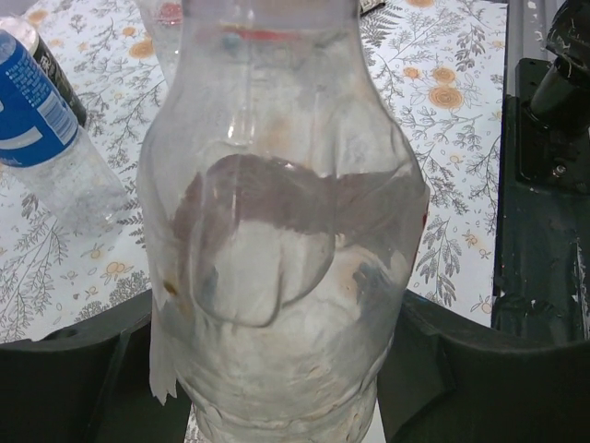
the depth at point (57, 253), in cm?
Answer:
about 33.7 cm
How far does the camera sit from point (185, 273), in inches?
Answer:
about 3.1 in
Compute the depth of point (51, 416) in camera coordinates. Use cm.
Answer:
about 5.4 cm
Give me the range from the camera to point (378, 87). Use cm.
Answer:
about 43.9 cm
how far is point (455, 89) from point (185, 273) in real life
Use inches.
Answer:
about 17.9 in
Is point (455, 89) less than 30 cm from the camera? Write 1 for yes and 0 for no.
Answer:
0
